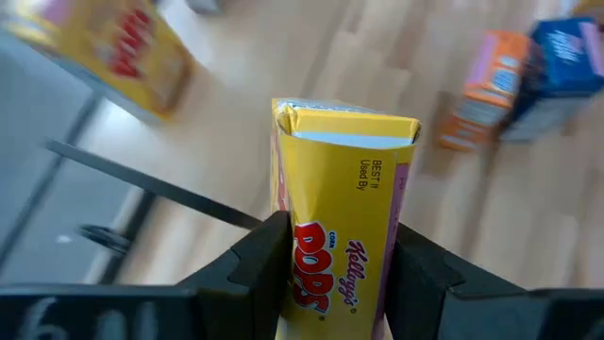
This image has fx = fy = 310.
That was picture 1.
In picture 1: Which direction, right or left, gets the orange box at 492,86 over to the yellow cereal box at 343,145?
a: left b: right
a
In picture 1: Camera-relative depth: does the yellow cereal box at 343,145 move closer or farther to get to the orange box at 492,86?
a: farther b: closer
a
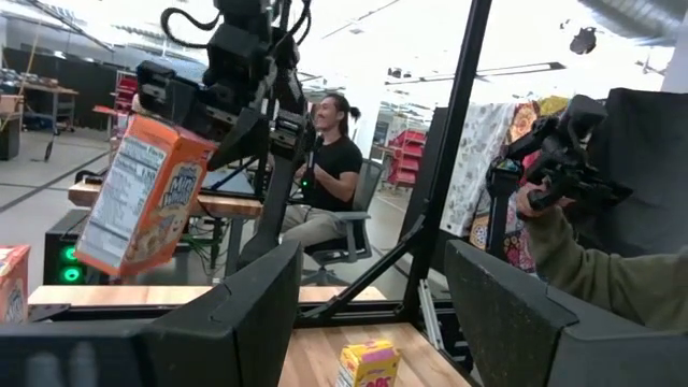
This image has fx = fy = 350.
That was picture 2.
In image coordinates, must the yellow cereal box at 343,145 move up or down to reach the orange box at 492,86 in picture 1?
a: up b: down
a
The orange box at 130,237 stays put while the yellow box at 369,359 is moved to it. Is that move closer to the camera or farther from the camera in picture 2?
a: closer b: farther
a
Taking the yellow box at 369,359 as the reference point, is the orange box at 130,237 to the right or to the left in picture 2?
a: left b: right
a
